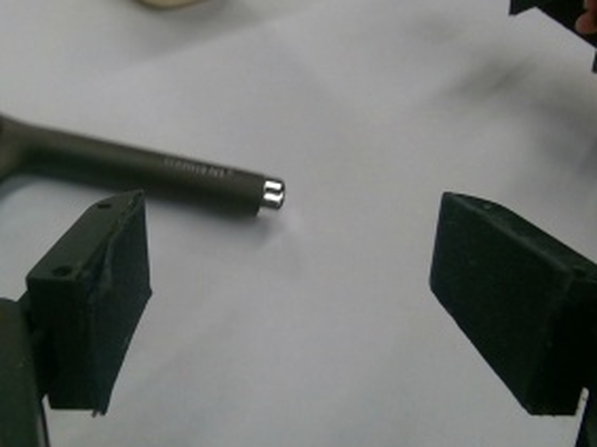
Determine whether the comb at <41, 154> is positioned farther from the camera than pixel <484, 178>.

no

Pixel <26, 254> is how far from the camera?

15.6 centimeters

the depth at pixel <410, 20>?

38.3 centimeters

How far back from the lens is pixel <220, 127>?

23.2 centimeters

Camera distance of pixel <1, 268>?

15.0 centimeters

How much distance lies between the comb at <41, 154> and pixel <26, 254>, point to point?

4.0 centimeters

